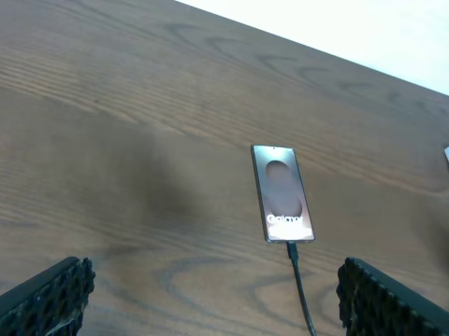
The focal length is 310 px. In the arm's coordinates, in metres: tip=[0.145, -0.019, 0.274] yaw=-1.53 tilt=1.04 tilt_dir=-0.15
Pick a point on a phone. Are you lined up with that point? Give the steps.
Phone: at (282, 202)
Where the gripper would land, going straight down: (134, 332)
Offset right in the picture: about 0.196 m
Offset up in the picture: about 0.181 m
Picture right, in the arm's axes = (cos(yaw), sin(yaw)) = (cos(-1.53), sin(-1.53)) = (0.041, -0.999)
Picture up, in the arm's axes = (-sin(yaw), cos(yaw)) = (0.999, 0.041)
Move = offset right * picture right + offset up * picture up = 0.196 * (0.041, -0.999) + 0.181 * (0.999, 0.041) = (0.189, -0.188) m
New position = tip + move = (0.145, -0.019) + (0.189, -0.188) = (0.334, -0.207) m
Distance to move = sqrt(0.189^2 + (-0.188)^2) = 0.267 m
Lined up (within 0.02 m)? 0.267 >= 0.02, so no
